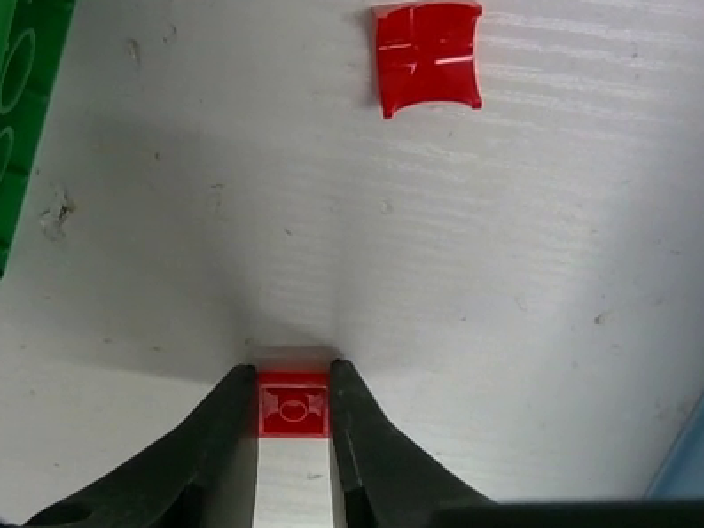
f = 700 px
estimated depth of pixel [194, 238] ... 13.2 cm.
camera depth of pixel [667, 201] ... 13.5 cm.
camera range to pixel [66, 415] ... 15.3 cm.
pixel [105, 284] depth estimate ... 13.6 cm.
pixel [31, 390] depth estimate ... 14.8 cm.
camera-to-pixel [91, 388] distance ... 14.9 cm.
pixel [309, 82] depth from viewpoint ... 11.9 cm.
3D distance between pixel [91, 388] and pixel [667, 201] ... 12.3 cm.
